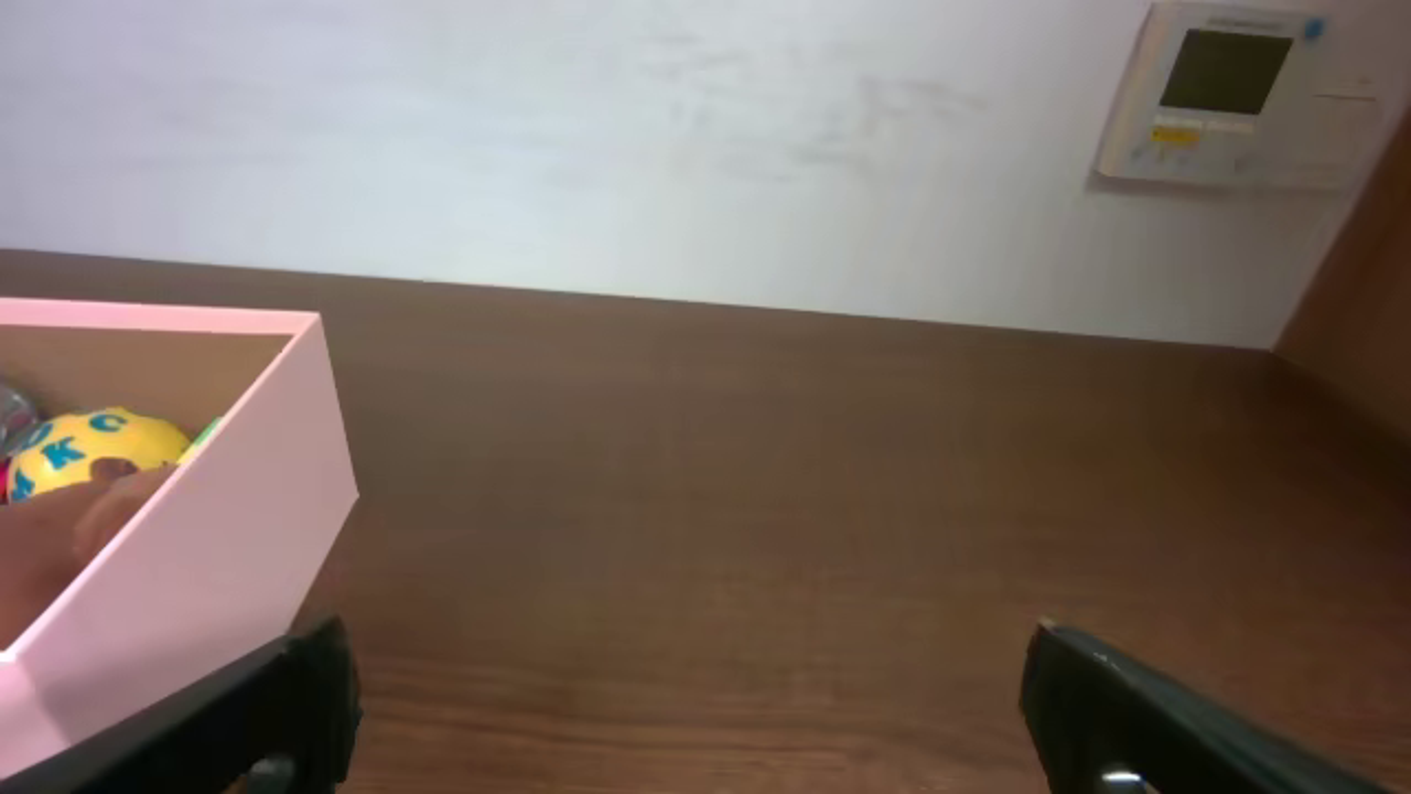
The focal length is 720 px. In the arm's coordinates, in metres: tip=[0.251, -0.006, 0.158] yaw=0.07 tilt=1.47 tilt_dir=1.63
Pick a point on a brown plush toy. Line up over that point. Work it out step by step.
Brown plush toy: at (60, 526)
Spot straight below the gripper: below the image
Offset right in the image ≈ -0.198 m
Offset up in the image ≈ 0.109 m
Image right, in the arm's axes = (cos(yaw), sin(yaw)) = (cos(0.07), sin(0.07)) = (0.998, 0.070)
Image up, in the arm's axes = (-sin(yaw), cos(yaw)) = (-0.070, 0.998)
Move = offset right × image right + offset up × image up = -0.198 × (0.998, 0.070) + 0.109 × (-0.070, 0.998) = (-0.205, 0.095) m
New position = tip + move = (0.251, -0.006) + (-0.205, 0.095) = (0.046, 0.089) m
Distance to move = √((-0.205)² + 0.095²) = 0.226 m
Lined up before moving (within 0.02 m)? 0.226 ≥ 0.02, so no
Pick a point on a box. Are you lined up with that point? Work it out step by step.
Box: at (188, 594)
Spot straight below the gripper: below the image
Offset right in the image ≈ -0.154 m
Offset up in the image ≈ 0.096 m
Image right, in the arm's axes = (cos(yaw), sin(yaw)) = (cos(0.07), sin(0.07)) = (0.998, 0.070)
Image up, in the arm's axes = (-sin(yaw), cos(yaw)) = (-0.070, 0.998)
Move = offset right × image right + offset up × image up = -0.154 × (0.998, 0.070) + 0.096 × (-0.070, 0.998) = (-0.160, 0.085) m
New position = tip + move = (0.251, -0.006) + (-0.160, 0.085) = (0.091, 0.079) m
Distance to move = √((-0.160)² + 0.085²) = 0.181 m
Lined up (within 0.02 m)? 0.181 ≥ 0.02, so no
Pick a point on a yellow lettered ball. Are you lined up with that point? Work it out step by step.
Yellow lettered ball: at (76, 440)
Spot straight below the gripper: below the image
Offset right in the image ≈ -0.243 m
Offset up in the image ≈ 0.169 m
Image right, in the arm's axes = (cos(yaw), sin(yaw)) = (cos(0.07), sin(0.07)) = (0.998, 0.070)
Image up, in the arm's axes = (-sin(yaw), cos(yaw)) = (-0.070, 0.998)
Move = offset right × image right + offset up × image up = -0.243 × (0.998, 0.070) + 0.169 × (-0.070, 0.998) = (-0.254, 0.152) m
New position = tip + move = (0.251, -0.006) + (-0.254, 0.152) = (-0.003, 0.146) m
Distance to move = √((-0.254)² + 0.152²) = 0.296 m
Lined up (within 0.02 m)? 0.296 ≥ 0.02, so no
